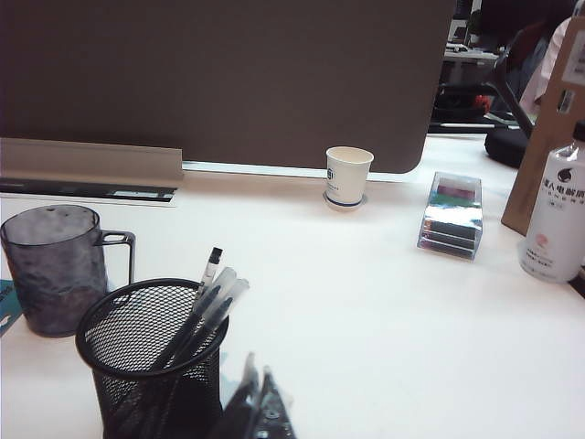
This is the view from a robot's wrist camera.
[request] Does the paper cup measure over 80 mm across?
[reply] No
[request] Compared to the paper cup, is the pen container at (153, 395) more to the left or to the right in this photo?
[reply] Left
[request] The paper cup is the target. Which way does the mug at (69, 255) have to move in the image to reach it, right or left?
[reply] Right
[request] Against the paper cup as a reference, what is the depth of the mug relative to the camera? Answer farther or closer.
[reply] Closer
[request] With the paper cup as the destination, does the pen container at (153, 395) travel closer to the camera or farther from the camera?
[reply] Farther
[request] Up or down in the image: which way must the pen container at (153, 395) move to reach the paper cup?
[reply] Up
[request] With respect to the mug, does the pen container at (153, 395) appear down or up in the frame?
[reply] Down
